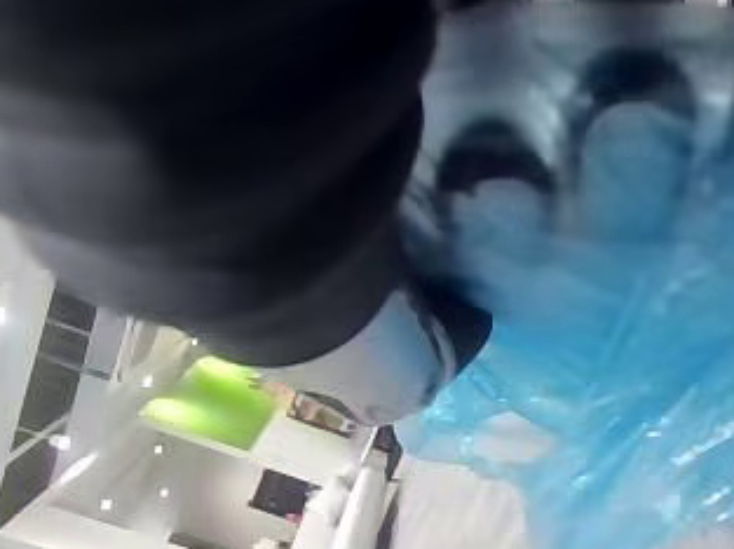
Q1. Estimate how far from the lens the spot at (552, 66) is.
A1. ~0.081 metres

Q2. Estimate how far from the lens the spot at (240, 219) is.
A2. ~0.055 metres

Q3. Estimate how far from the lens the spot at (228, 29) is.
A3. ~0.046 metres

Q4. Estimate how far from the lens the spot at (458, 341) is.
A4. ~0.092 metres

